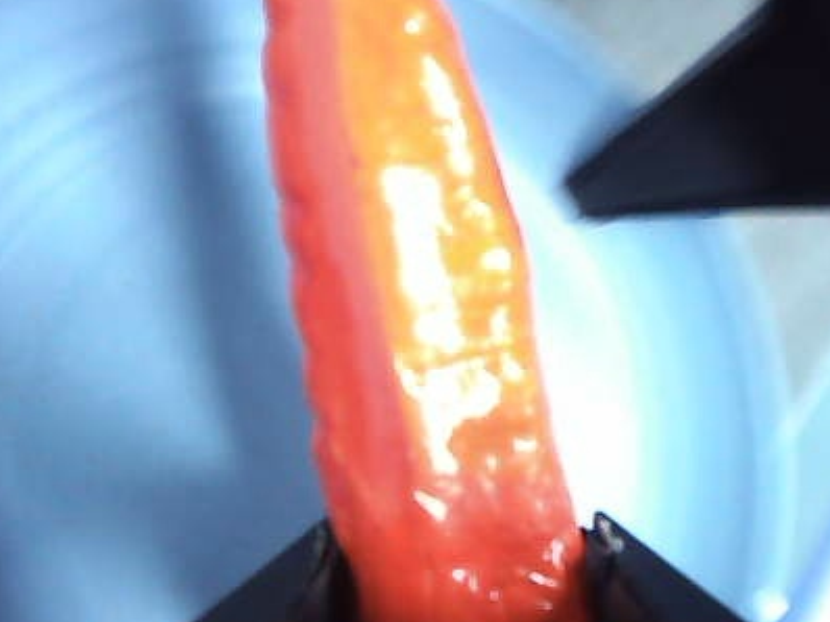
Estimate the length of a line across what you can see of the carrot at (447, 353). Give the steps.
Real span ~ 3.3 cm
Endpoints: (307, 378), (535, 338)
Apparent span = sqrt((535 - 307)**2 + (378 - 338)**2) = 231 px
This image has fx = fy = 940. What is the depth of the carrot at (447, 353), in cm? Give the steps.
Distance from the camera = focal length * real span / apparent span = 940 * 3.3 / 231 = 13.4 cm
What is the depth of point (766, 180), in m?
0.207
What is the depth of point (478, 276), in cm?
13.1
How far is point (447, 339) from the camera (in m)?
0.128
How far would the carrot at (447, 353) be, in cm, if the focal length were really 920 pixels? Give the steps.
Distance from the camera = focal length * real span / apparent span = 920 * 3.3 / 231 = 13.1 cm
